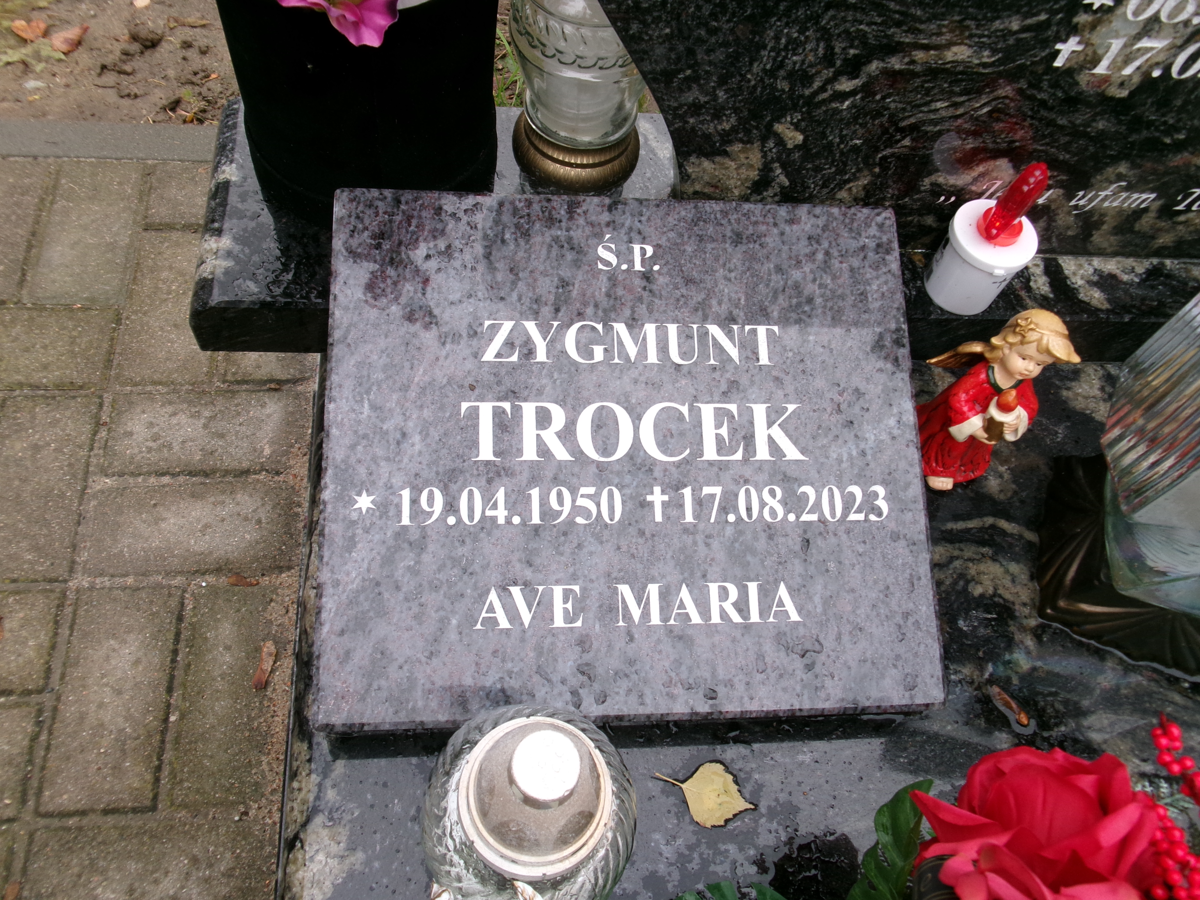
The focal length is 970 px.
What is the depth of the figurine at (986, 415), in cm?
71.5
